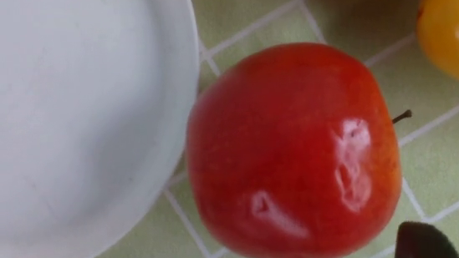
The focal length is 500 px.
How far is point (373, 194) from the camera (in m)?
0.156
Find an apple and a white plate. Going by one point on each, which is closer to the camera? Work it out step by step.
Apple: at (293, 154), depth: about 14.9 cm
White plate: at (99, 50), depth: about 21.7 cm
Comparison: 14.9 < 21.7
Closer to the camera: apple
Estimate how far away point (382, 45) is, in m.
0.226
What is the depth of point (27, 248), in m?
0.221
